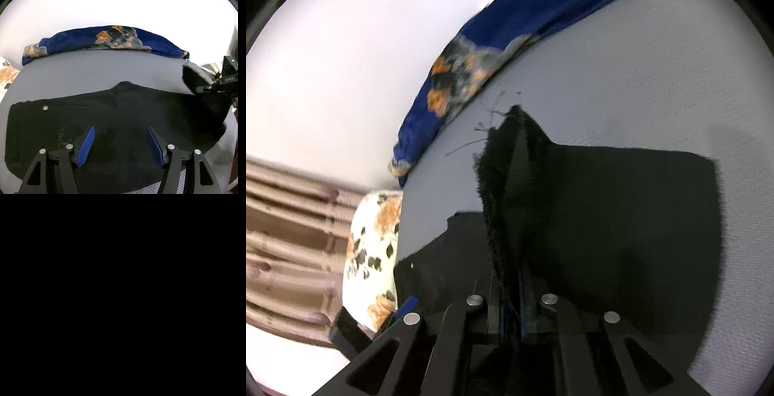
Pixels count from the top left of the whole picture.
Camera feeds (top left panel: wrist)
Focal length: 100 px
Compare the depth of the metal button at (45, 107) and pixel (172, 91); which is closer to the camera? the metal button at (45, 107)
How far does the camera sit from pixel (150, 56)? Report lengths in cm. 44.5 cm
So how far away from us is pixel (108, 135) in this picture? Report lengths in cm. 16.3 cm
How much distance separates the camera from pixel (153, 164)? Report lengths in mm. 133 mm
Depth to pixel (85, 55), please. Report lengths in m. 0.372 m
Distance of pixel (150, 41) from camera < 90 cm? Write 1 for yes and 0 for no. 1
